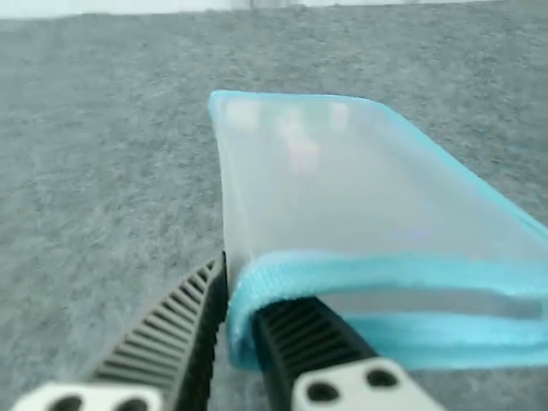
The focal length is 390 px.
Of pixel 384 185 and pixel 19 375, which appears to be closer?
pixel 19 375

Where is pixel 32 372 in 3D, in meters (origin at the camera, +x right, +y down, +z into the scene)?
(-0.112, 0.078, 0.181)

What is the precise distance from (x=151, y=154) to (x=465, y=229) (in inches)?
7.99

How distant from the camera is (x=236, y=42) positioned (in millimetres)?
342

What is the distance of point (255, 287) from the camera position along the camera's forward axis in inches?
3.97

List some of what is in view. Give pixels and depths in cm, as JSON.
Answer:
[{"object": "pouch", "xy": [342, 197], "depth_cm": 21.5}]

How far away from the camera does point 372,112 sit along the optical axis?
0.931 ft

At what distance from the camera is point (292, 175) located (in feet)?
0.717

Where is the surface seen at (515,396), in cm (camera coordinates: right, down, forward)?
(11.5, 9.0, 18.3)

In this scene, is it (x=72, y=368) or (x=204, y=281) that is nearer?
(x=204, y=281)

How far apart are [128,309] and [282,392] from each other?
14.4 centimetres

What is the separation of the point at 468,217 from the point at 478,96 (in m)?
0.133

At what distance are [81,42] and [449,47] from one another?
12.74 inches

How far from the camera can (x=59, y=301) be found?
0.202 metres

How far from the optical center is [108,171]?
0.830 ft

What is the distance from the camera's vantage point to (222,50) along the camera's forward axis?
0.333m

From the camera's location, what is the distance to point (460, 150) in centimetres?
27.6

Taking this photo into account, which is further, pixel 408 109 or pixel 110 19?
pixel 110 19
